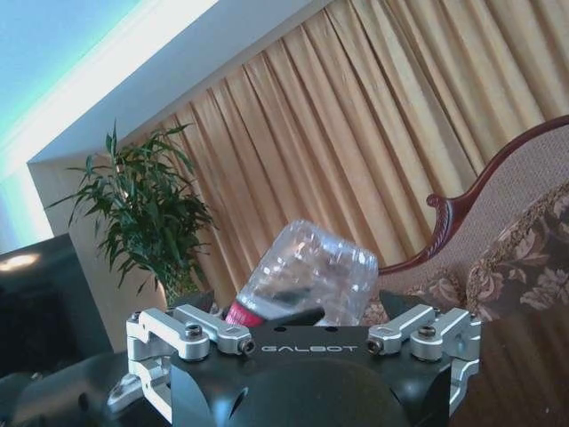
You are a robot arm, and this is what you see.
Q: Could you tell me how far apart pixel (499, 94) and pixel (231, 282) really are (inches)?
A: Roughly 87.1 inches.
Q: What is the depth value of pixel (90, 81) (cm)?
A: Close to 208.5 centimetres.
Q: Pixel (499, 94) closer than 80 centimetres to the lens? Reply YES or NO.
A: NO
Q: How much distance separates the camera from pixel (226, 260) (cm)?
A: Roughly 280.4 centimetres.
